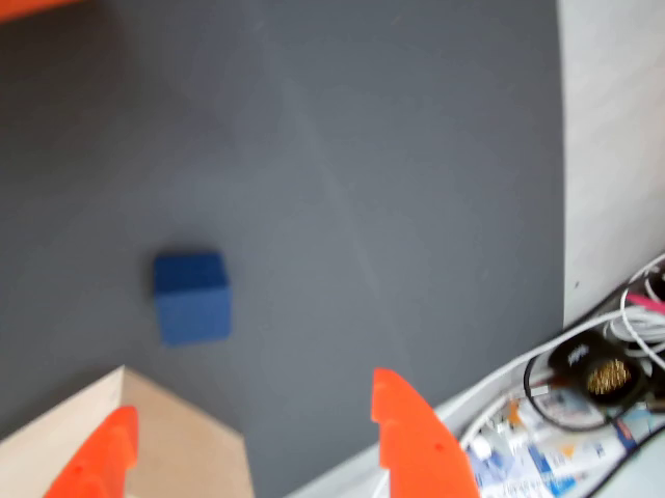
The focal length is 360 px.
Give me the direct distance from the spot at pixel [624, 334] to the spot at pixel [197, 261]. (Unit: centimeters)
45.3 cm

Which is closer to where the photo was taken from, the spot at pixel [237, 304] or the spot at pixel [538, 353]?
The spot at pixel [237, 304]

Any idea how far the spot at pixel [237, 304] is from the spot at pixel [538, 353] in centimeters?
31.7 cm

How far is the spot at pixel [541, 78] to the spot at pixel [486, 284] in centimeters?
15.3 cm

